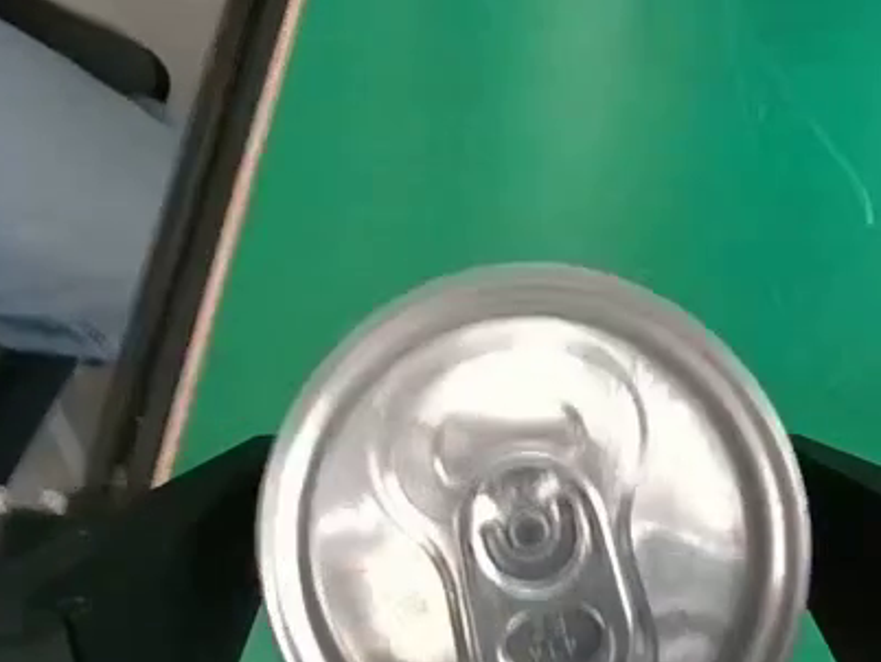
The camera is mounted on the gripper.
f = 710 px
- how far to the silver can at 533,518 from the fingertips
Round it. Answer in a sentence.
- Right now, the silver can at 533,518 is 4 cm from the gripper tips.
